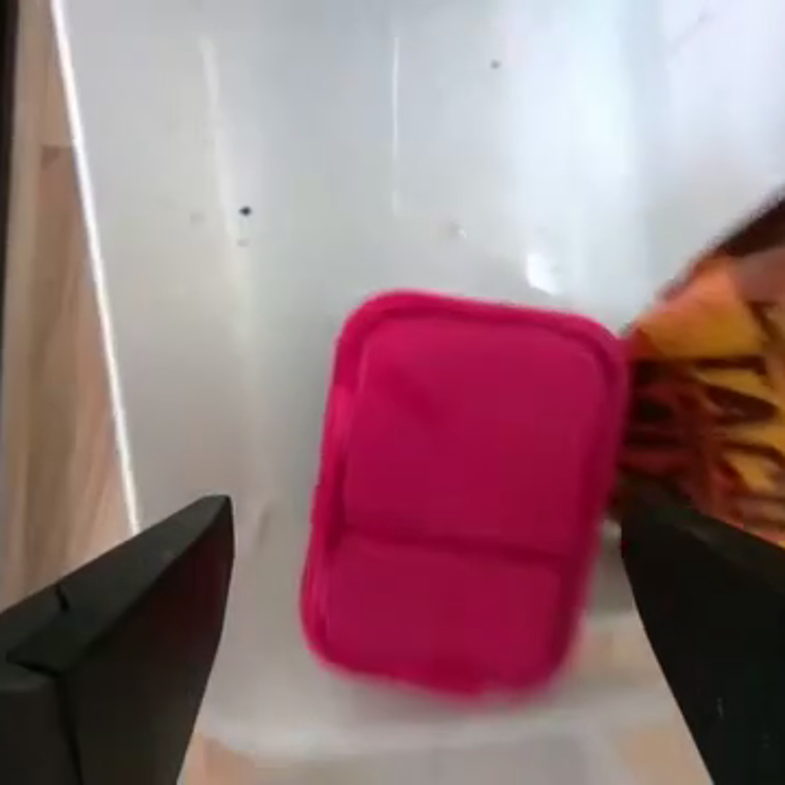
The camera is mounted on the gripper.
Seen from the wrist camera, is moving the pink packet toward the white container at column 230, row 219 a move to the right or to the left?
left

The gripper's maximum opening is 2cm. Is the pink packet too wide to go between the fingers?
yes

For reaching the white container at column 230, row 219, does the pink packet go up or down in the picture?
up

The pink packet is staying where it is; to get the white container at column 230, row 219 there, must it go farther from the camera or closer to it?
closer

